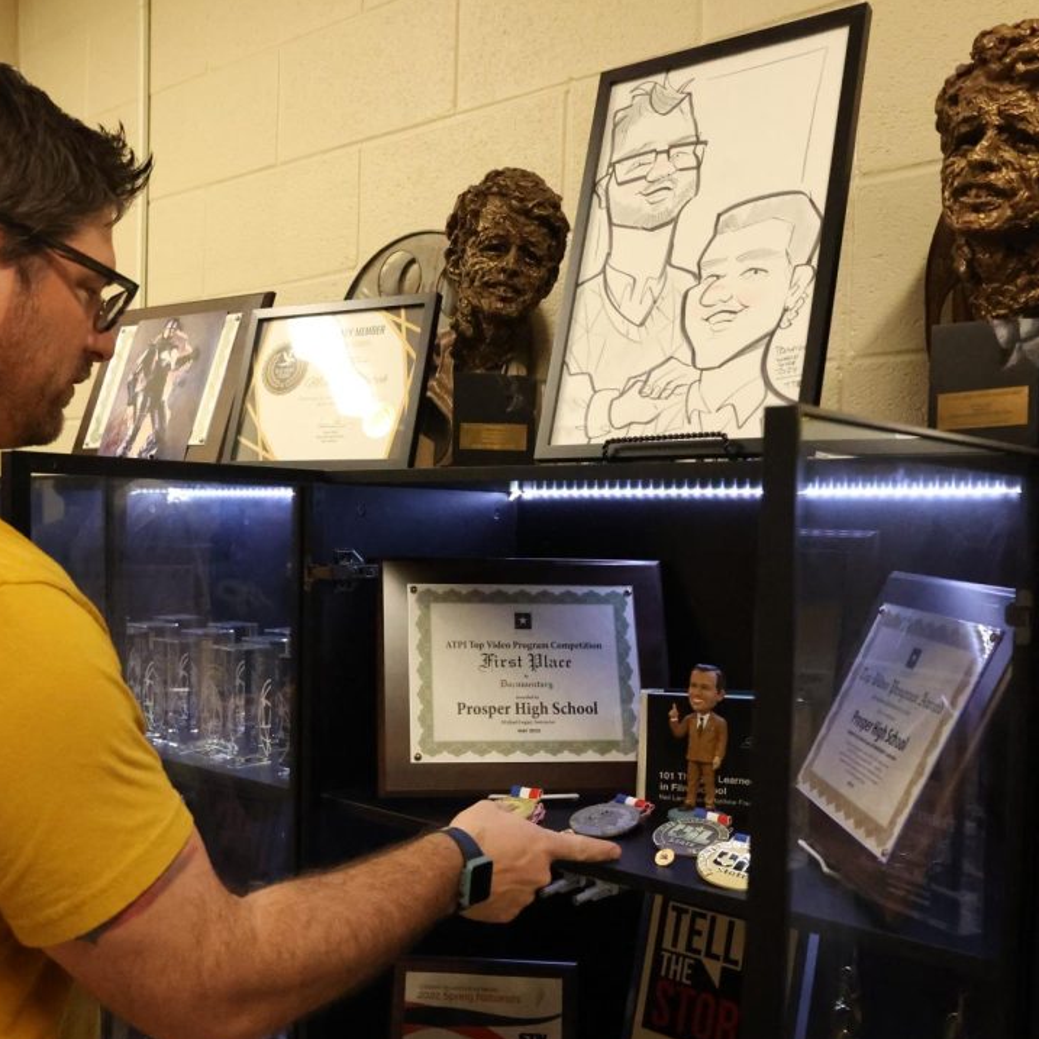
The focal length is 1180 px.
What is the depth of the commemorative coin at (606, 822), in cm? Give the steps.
Edge pixels: (568, 827), (643, 815)
True size: about 8.8 cm
Apparent size = sqrt((643 - 568)^2 + (827 - 815)^2) = 76 px
Depth = focal length * true size / apparent size = 1180 * 8.8 / 76 = 136.6 cm
